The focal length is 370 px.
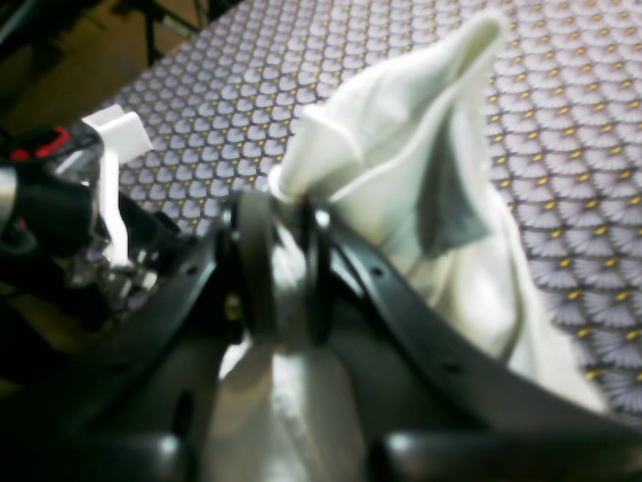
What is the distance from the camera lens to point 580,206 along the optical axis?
0.31 m

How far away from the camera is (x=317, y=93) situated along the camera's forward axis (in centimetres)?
43.8

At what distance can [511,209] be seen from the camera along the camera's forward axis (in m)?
0.32

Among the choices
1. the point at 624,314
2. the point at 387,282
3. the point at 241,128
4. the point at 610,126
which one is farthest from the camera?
the point at 241,128

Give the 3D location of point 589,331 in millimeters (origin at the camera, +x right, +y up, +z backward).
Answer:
(179, -61, -263)

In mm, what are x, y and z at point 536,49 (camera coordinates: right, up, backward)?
(221, 199, -400)

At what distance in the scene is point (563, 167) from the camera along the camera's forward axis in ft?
1.07

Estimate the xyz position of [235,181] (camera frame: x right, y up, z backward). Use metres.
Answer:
(-0.094, 0.065, -0.395)

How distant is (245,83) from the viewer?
476 mm

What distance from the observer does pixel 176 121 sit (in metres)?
0.47

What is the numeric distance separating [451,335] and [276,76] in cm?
46.9

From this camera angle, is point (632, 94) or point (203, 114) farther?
point (203, 114)

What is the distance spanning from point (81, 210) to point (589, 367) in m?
0.35

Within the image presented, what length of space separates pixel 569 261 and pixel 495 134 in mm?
136

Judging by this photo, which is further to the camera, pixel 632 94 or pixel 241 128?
pixel 241 128

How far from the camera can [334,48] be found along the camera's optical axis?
47.2 cm

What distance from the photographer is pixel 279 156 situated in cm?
40.2

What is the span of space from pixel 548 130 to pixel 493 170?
0.06 meters

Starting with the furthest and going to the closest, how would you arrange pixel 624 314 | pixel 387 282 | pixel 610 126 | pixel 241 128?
1. pixel 241 128
2. pixel 610 126
3. pixel 624 314
4. pixel 387 282

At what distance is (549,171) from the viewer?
32.9cm

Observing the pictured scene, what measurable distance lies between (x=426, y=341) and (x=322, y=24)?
538 mm

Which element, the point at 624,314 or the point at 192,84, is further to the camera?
the point at 192,84

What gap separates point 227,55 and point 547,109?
40.3 centimetres
